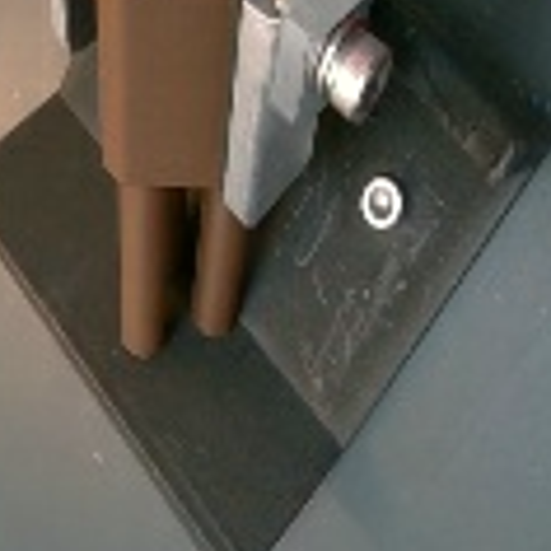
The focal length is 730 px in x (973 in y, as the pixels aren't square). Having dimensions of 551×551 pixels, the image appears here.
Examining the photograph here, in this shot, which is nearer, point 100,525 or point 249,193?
point 249,193

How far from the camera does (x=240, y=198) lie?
13.5 centimetres

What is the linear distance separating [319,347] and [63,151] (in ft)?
0.292

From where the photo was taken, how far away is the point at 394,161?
0.614 ft

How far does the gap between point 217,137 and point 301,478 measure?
85mm

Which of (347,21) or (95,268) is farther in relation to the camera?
(95,268)

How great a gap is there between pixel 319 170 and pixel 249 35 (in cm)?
8.4

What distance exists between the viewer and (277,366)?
8.06 inches

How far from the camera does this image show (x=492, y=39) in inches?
7.22

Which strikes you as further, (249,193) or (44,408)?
(44,408)

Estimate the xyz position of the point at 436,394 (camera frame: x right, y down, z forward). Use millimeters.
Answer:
(40, 22, 196)

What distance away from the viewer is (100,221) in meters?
0.210

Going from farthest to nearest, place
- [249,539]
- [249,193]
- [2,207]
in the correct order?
[2,207]
[249,539]
[249,193]

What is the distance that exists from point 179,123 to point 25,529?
0.170 meters

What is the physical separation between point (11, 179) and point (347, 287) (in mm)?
100

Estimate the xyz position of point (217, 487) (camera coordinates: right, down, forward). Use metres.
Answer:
(-0.015, 0.040, 0.187)

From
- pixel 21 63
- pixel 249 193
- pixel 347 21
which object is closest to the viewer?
pixel 347 21

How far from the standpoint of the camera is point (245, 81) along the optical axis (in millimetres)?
118

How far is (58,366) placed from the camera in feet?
0.797

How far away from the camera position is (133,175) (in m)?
0.138

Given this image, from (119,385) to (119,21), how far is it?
0.095 meters

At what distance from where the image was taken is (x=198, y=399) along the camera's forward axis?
196 millimetres

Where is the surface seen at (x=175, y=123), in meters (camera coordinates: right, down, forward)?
(-0.018, -0.021, 0.130)
